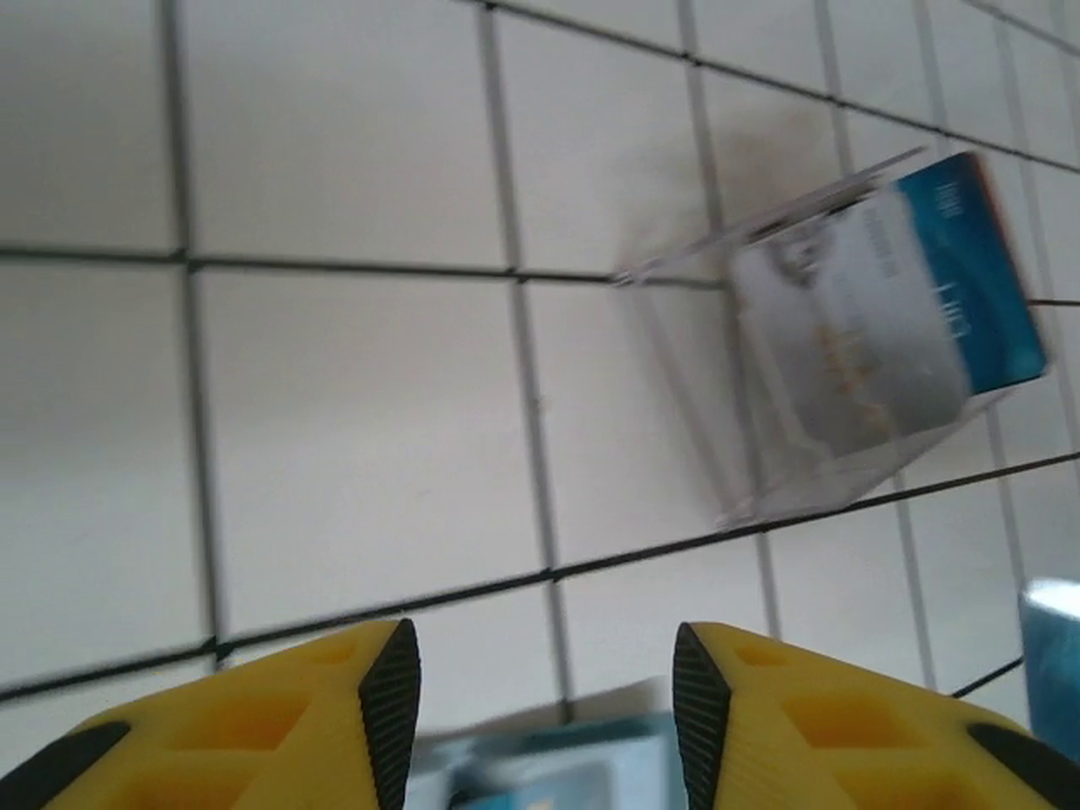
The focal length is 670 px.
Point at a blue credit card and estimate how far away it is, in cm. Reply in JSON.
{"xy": [950, 198], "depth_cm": 24.2}
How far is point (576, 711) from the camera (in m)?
0.216
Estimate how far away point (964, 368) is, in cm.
24.5
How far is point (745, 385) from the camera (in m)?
0.275
